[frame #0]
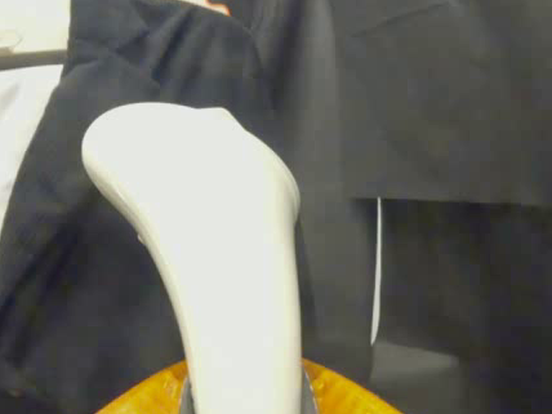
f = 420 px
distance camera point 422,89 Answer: 25.4 in
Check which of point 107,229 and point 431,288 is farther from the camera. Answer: point 431,288
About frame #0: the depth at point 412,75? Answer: 26.1 in
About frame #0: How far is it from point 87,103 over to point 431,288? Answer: 30.1 in
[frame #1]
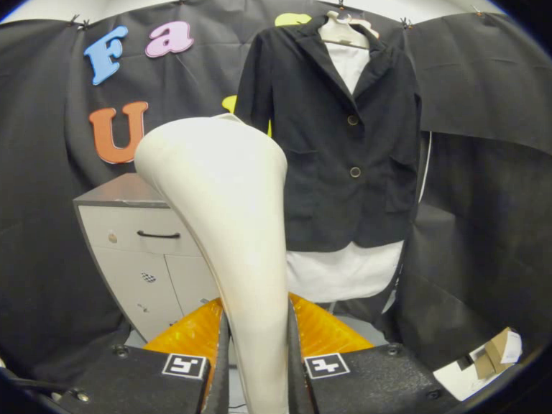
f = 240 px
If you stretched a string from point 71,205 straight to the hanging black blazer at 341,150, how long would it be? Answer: 44.2 in
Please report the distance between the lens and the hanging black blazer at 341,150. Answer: 18.2 in
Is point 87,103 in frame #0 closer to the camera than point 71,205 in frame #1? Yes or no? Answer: yes
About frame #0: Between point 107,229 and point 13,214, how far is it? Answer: 2.3 in
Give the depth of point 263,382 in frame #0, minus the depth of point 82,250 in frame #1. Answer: -28.5 in
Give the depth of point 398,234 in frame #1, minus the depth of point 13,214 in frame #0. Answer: 13.1 in
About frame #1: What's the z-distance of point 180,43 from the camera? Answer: 26.5 in
